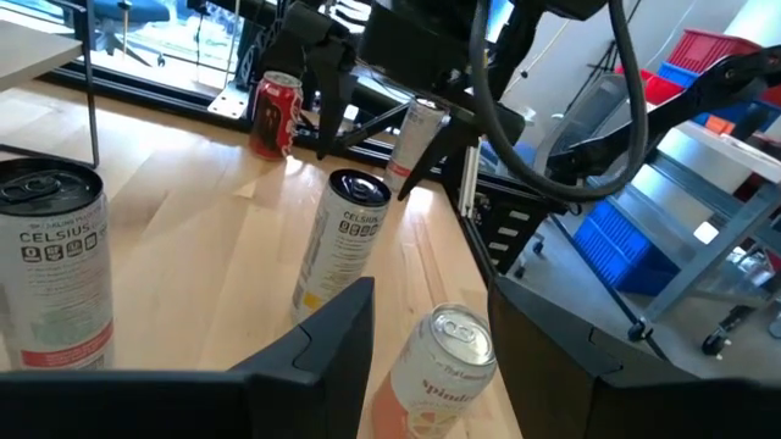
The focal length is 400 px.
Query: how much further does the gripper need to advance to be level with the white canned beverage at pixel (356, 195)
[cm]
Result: 20.1 cm
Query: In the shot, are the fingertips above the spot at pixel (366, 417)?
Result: yes
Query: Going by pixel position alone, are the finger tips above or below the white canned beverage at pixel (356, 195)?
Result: below
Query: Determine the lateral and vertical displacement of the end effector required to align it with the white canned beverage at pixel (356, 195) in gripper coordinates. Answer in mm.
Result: left by 40 mm; down by 29 mm
